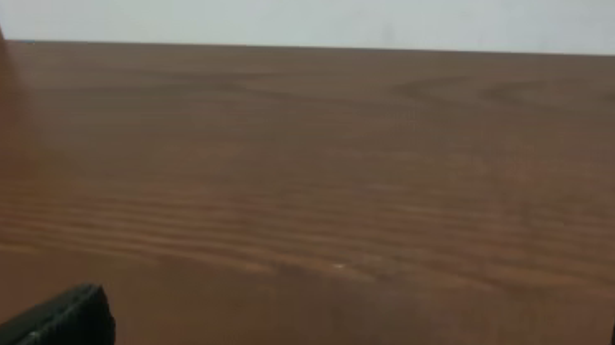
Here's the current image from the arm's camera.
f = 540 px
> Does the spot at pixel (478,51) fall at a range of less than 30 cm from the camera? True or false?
false
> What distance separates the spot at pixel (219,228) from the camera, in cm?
approximately 38.4 cm
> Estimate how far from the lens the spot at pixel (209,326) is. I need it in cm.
approximately 31.7 cm
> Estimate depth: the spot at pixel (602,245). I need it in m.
approximately 0.333 m
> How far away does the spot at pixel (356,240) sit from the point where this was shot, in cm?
approximately 36.1 cm
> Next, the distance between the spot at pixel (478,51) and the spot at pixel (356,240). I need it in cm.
approximately 33.9 cm
